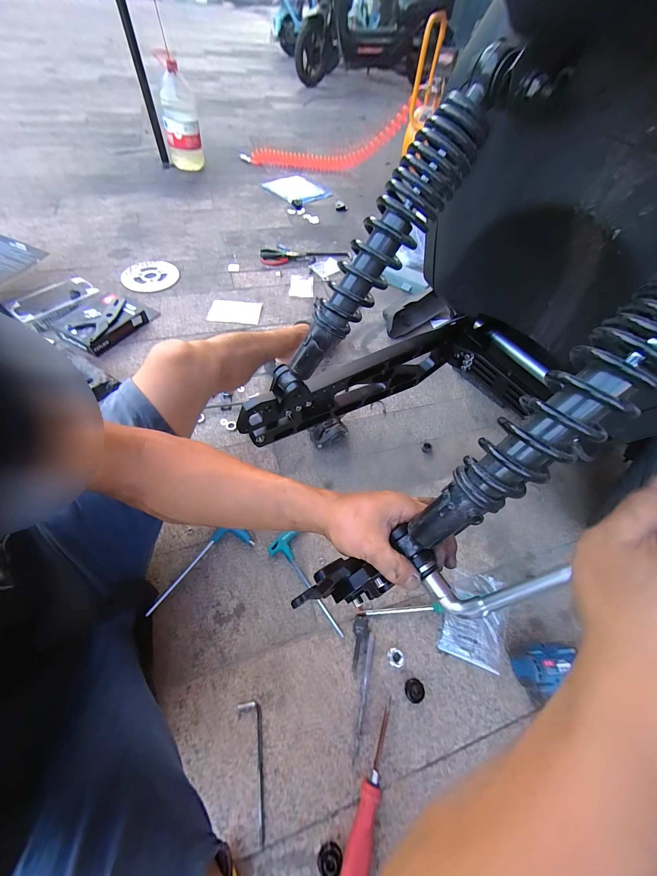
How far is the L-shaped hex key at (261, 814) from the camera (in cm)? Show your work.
Edges: (239, 703), (263, 850)
Actual size ~ 20.8 cm
Size in pixels = sqrt((263 - 239)**2 + (850 - 703)**2) = 149 px
Focal length ~ 310 px
Distance = focal length * actual size / size in pixels = 310 * 20.8 / 149 = 43.3 cm
